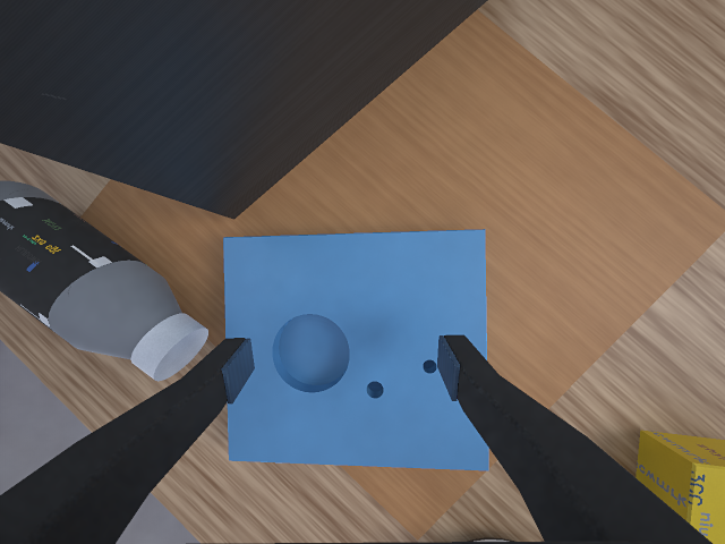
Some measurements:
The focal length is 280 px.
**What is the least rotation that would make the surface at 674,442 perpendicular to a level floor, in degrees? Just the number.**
0

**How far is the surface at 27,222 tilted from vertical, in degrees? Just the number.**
42

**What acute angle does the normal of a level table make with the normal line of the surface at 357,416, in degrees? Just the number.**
0

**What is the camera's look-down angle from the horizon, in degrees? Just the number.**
85

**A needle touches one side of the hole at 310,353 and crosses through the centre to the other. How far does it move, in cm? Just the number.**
4

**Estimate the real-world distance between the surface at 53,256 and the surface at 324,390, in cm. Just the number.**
14

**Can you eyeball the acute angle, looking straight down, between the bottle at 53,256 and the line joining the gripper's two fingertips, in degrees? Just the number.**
35

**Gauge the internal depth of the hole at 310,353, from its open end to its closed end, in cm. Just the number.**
1

